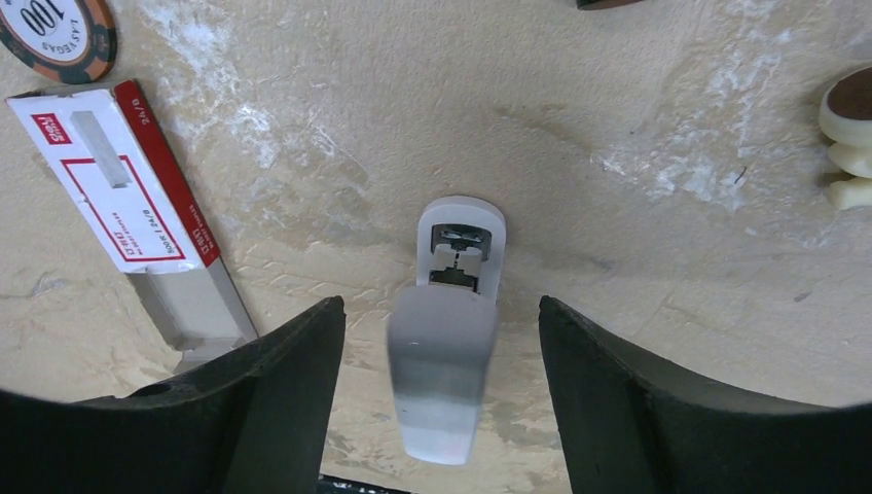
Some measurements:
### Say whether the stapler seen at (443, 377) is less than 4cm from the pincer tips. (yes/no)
Yes

